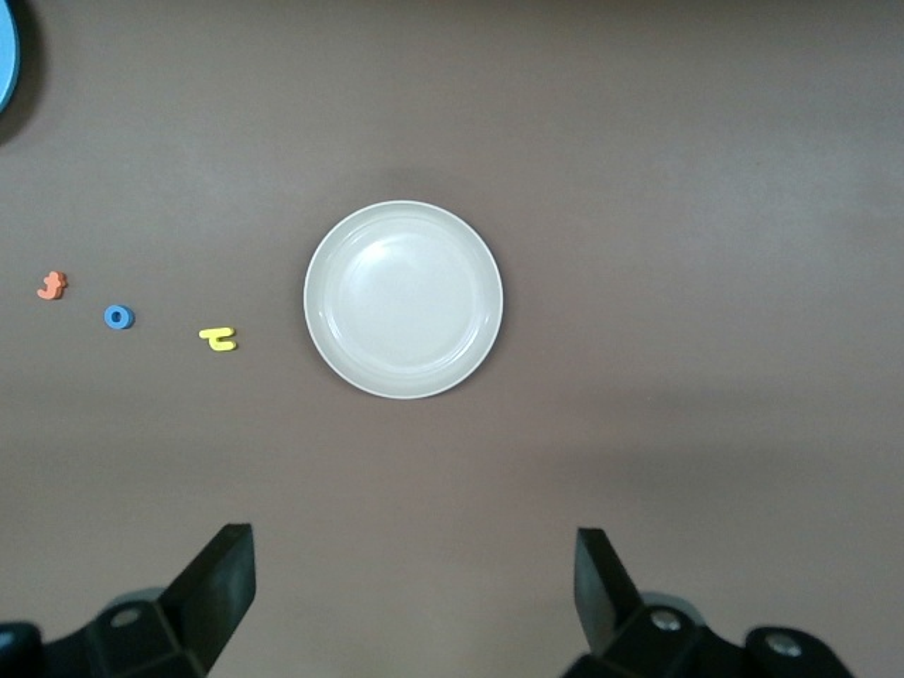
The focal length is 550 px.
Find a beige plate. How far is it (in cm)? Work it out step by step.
Pixel: (403, 298)
Opposite edges: (304, 300), (503, 300)
Apparent size = 503 - 304 = 199 px
Actual size ~ 19.9 cm
Depth = focal length * actual size / apparent size = 550 * 19.9 / 199 = 55.0 cm
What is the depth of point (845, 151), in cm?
55.2
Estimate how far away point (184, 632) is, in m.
0.11
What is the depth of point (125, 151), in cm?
54.6
